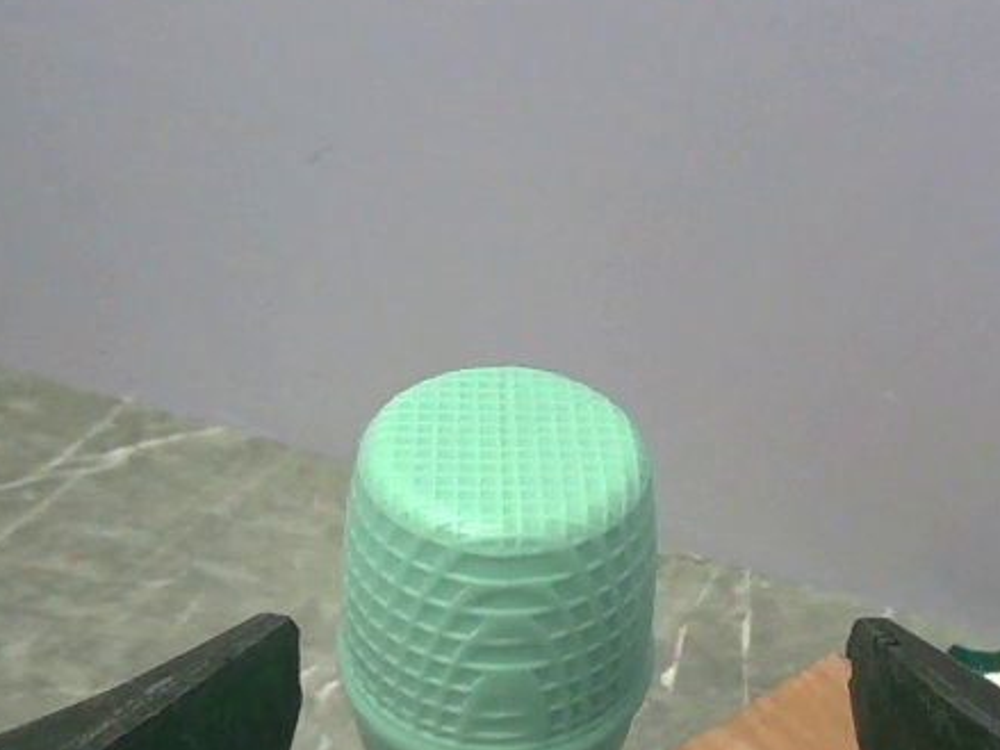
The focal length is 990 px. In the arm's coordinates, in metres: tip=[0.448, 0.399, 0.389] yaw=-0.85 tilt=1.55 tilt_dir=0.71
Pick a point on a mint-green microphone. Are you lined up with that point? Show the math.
Mint-green microphone: pixel (500, 587)
Where the gripper would land if lowered vertically: (567, 635)
Gap right in the picture ~ -0.010 m
Gap up in the picture ~ -0.016 m, after correcting for the viewing angle (in raw pixels, the point is above the landing spot)
Picture right, in the arm's axes = (cos(yaw), sin(yaw)) = (cos(-0.85), sin(-0.85)) = (0.660, -0.751)
Picture up, in the arm's axes = (-sin(yaw), cos(yaw)) = (0.751, 0.660)
Move = gap right * picture right + gap up * picture up = -0.010 * (0.660, -0.751) + (-0.016) * (0.751, 0.660) = (-0.019, -0.003) m
Goal = tip + move = (0.448, 0.399) + (-0.019, -0.003) = (0.429, 0.396) m
Length of the move = sqrt((-0.019)**2 + (-0.003)**2) = 0.019 m
Lined up (within 0.02 m)? 0.019 < 0.02, so yes
